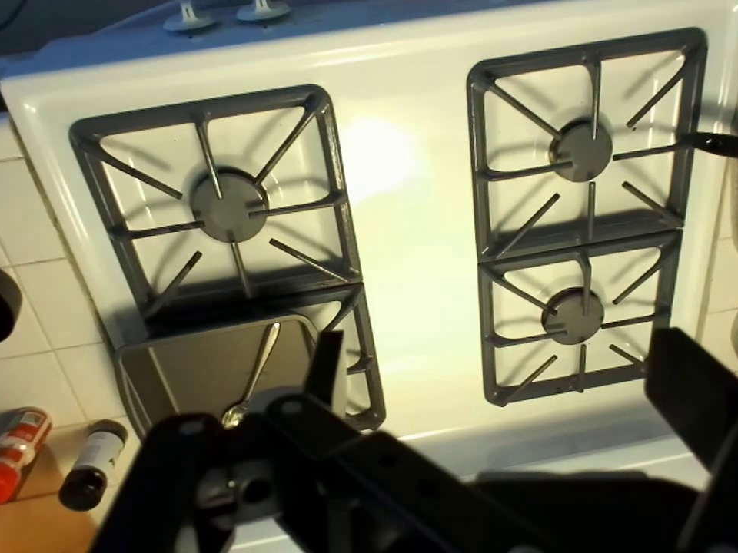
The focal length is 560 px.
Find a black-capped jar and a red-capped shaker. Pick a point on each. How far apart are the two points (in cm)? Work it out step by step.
Black-capped jar: at (95, 464), depth ≈ 65.7 cm
Red-capped shaker: at (12, 453), depth ≈ 64.1 cm
Difference in the image plane ≈ 8.8 cm
Depth difference = 65.7 − 64.1 = 1.6 cm
Total distance = √(difference in the image plane² + depth difference²) = √(8.8² + 1.6²) = 8.9 cm
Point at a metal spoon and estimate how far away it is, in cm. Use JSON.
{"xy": [262, 361], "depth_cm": 69.1}
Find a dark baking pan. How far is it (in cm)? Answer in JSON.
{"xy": [194, 369], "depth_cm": 68.2}
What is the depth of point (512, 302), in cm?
73.3
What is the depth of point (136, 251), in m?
0.636
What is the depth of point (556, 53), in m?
0.587
